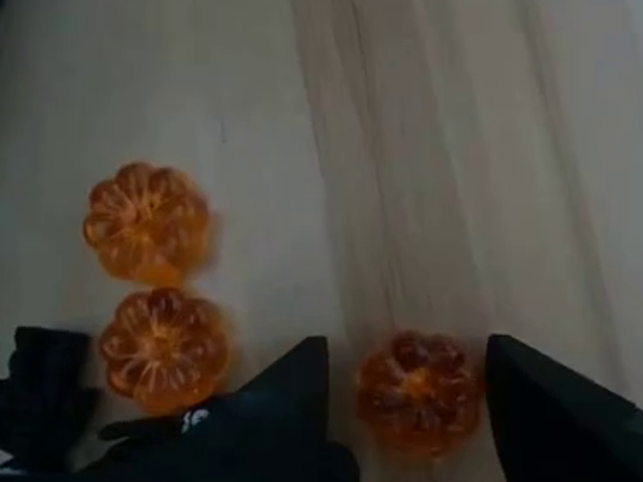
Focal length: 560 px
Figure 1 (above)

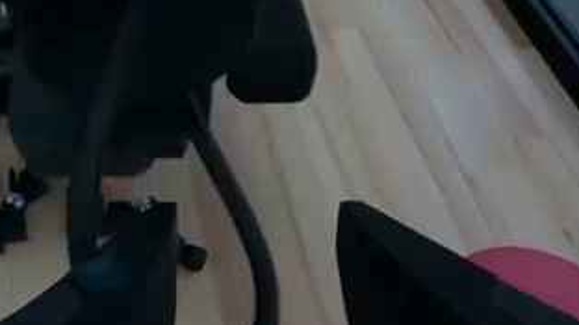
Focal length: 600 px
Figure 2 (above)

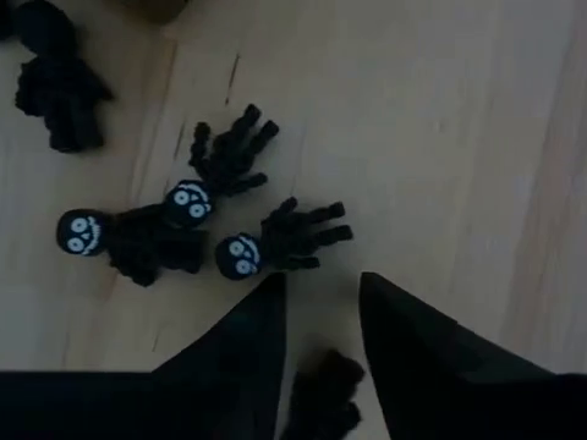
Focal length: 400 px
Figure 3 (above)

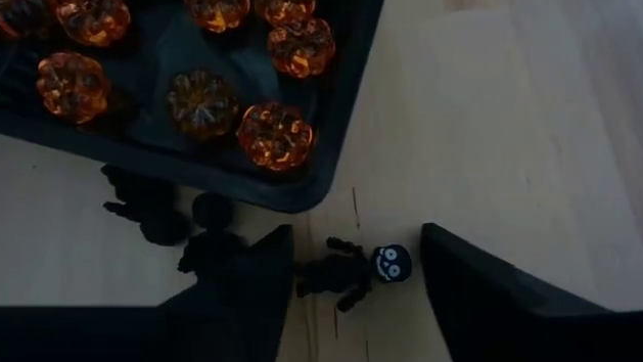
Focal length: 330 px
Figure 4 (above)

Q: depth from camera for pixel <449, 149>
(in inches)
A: Approximately 4.1 in.
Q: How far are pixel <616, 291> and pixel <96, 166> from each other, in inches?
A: Approximately 6.3 in.
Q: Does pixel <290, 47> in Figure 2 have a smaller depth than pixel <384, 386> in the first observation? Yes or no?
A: No.
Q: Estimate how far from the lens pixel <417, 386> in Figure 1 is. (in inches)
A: Approximately 4.1 in.
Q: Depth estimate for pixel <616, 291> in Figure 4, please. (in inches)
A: Approximately 3.7 in.
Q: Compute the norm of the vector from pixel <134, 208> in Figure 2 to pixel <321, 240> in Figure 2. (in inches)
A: Approximately 3.9 in.
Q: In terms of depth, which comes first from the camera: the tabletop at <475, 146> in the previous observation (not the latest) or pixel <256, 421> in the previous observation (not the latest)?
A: Pixel <256, 421> in the previous observation (not the latest).
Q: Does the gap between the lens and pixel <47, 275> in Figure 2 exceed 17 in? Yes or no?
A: No.
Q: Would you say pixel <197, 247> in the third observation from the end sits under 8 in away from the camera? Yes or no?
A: No.
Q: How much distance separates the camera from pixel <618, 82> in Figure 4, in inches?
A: Approximately 4.2 in.
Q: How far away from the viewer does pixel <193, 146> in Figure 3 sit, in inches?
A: Approximately 3.8 in.
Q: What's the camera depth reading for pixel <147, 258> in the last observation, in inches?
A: Approximately 3.9 in.
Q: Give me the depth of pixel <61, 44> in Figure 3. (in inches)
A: Approximately 3.7 in.
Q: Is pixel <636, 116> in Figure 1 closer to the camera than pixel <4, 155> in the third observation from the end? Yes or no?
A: Yes.
